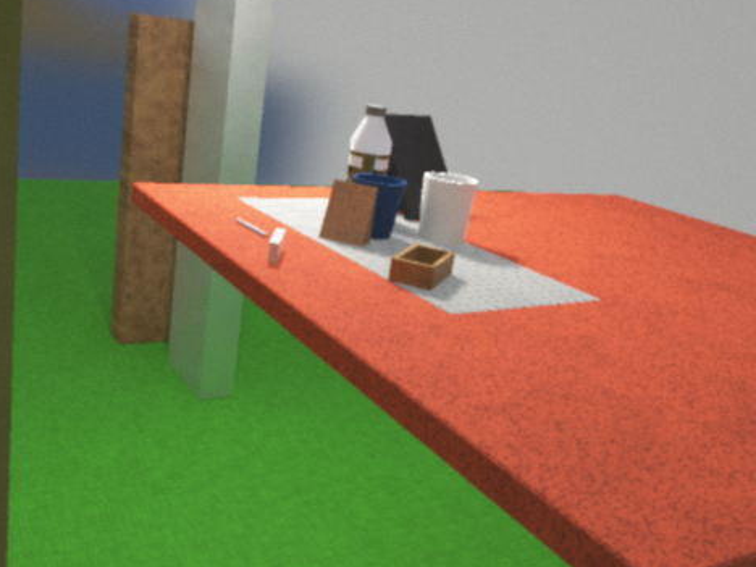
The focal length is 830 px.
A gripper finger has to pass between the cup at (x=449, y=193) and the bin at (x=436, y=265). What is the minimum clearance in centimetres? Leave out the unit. 12.7
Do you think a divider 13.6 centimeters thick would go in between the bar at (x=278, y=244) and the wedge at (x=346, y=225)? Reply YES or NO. NO.
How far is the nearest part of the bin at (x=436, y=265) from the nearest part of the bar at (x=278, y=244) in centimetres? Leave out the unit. 12.6
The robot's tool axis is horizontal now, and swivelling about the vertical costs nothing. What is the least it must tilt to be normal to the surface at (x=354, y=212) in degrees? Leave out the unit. 23
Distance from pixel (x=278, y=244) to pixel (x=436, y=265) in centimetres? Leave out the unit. 17.7
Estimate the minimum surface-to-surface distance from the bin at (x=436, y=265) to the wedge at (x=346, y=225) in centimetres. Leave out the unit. 8.0
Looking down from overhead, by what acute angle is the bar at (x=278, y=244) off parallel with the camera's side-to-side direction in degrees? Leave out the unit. 90
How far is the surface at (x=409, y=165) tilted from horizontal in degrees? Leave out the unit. 56
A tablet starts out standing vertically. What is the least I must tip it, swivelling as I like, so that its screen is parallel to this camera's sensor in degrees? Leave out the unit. 17
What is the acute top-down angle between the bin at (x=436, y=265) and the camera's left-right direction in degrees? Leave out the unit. 70
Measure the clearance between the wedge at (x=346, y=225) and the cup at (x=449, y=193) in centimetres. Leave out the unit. 8.8
